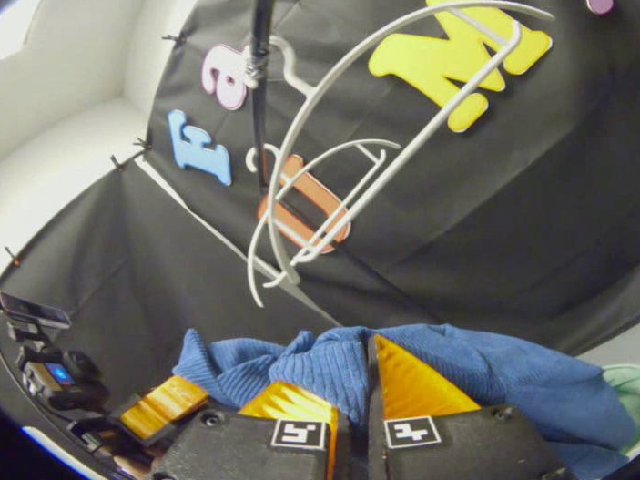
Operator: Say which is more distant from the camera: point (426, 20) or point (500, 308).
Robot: The more distant is point (500, 308).
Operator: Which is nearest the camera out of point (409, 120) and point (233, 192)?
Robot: Point (409, 120) is nearer.
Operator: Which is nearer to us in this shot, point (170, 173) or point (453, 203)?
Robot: Point (453, 203), by the look of it.
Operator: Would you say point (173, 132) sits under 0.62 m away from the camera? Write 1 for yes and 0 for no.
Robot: 0
